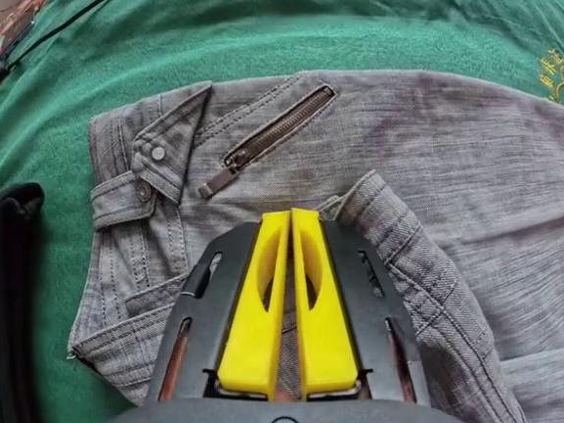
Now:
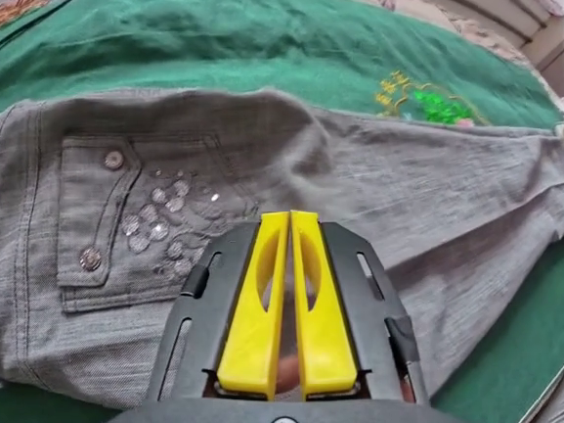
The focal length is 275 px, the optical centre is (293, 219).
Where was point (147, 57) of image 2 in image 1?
[294, 8]
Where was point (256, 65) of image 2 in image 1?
[418, 26]
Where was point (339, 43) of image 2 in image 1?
[498, 10]
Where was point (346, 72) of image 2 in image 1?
[509, 45]
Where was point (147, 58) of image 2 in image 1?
[294, 10]
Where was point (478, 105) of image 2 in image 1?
out of view
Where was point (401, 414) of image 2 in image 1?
on the gripper
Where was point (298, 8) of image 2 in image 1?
out of view
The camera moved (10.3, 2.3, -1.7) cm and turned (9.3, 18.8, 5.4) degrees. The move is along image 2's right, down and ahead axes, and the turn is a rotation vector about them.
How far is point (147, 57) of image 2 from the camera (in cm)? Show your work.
Match in image 1: (294, 8)
Lens distortion: too large to triangulate
Depth ~ 35.9 cm
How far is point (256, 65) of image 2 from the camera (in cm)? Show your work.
Match in image 1: (418, 26)
Lens distortion: too large to triangulate
Depth ~ 41.4 cm
